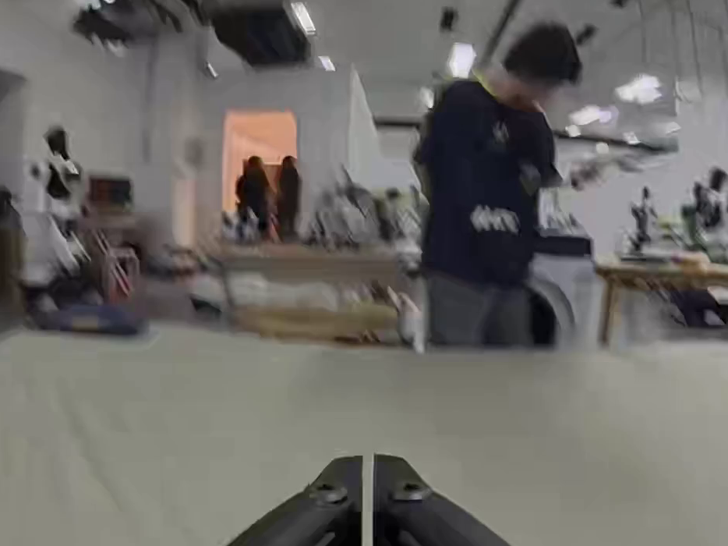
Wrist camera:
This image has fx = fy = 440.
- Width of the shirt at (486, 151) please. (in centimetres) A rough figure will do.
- 40 cm
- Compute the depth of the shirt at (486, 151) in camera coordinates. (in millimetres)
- 1309 mm
